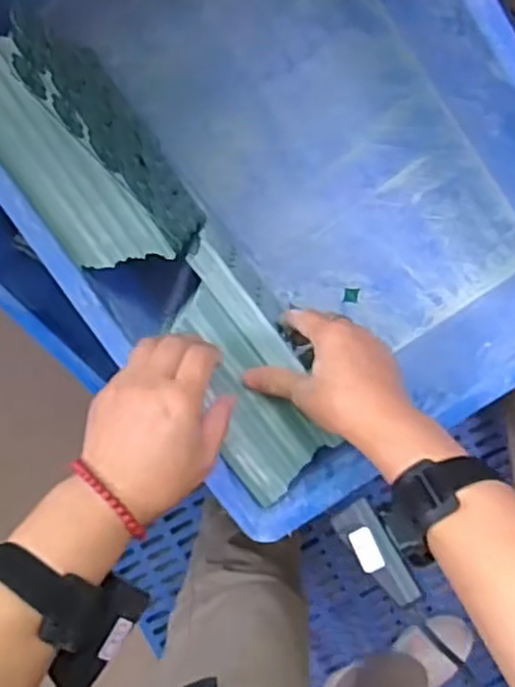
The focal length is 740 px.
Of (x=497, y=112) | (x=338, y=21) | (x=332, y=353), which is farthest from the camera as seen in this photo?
(x=338, y=21)

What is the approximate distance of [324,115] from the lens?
0.66 metres

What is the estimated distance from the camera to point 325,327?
529 mm

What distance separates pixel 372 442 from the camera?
18.81 inches

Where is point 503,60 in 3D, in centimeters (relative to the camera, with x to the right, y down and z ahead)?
(16.4, -19.0, 50.3)

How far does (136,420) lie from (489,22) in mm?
346

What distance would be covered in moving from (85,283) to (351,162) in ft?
0.91

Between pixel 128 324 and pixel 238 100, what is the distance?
0.775ft

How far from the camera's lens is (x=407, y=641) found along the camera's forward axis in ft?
3.95

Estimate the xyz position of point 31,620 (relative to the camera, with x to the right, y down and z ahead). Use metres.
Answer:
(-0.117, 0.142, 0.380)

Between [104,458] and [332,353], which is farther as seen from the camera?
[332,353]

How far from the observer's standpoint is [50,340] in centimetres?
69.7

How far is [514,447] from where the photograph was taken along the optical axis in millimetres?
1068

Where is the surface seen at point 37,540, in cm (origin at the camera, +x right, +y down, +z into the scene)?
(-12.2, 10.9, 40.9)

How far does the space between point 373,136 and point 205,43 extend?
0.555ft

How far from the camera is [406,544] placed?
459 mm

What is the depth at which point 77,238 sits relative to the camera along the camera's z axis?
529 mm

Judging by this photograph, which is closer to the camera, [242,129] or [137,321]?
[137,321]

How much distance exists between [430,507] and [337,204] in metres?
0.33

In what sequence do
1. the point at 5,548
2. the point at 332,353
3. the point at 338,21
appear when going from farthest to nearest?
the point at 338,21 > the point at 332,353 > the point at 5,548

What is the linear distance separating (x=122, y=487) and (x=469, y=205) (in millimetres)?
423

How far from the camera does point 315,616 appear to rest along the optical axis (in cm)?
123.8
